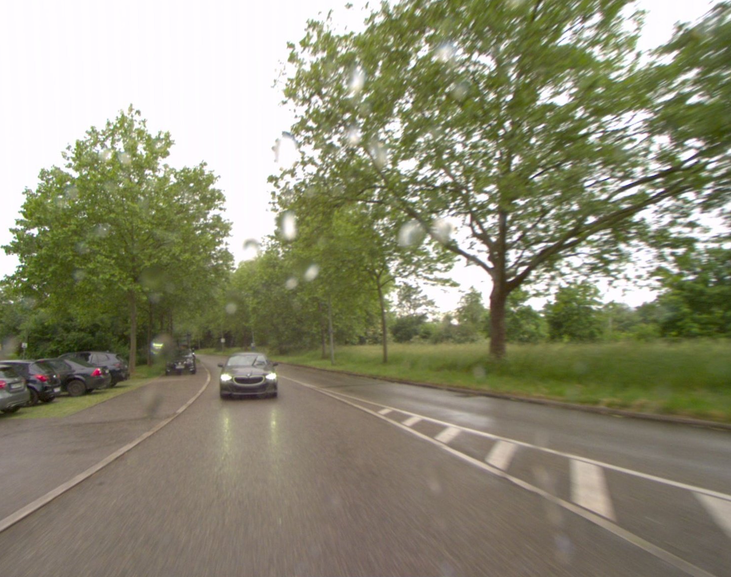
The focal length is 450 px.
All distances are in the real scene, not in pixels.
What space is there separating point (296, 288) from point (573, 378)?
2264cm

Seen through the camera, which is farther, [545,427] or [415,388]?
[415,388]

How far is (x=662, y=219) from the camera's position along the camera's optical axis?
18941 millimetres

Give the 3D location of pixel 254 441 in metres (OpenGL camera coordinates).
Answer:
(-2.10, -2.83, -7.95)

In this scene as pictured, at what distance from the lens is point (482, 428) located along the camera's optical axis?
9.00 meters

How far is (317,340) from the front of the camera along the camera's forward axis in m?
48.6

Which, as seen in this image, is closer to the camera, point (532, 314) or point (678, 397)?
point (678, 397)

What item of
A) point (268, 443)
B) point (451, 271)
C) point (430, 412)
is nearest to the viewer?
point (268, 443)

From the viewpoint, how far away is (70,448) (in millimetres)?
7218

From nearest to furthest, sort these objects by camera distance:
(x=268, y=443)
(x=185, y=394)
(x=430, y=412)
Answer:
(x=268, y=443)
(x=430, y=412)
(x=185, y=394)

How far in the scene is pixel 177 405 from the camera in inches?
494

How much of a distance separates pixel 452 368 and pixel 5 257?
20.2 metres

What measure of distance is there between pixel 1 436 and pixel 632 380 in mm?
14846

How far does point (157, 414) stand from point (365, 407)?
556 centimetres

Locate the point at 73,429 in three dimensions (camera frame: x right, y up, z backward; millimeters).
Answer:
(-6543, -3102, -8921)

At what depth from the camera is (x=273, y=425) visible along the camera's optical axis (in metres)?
9.57

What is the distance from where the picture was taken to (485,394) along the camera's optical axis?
13.6 meters

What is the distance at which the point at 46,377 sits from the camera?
1267 centimetres

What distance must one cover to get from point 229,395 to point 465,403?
689 centimetres

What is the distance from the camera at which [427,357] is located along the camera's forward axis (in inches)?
915

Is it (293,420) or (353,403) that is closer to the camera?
(293,420)

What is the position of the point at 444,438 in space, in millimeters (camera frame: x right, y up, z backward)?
(1337, -2651, -8017)

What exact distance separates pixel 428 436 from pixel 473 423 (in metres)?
1.58
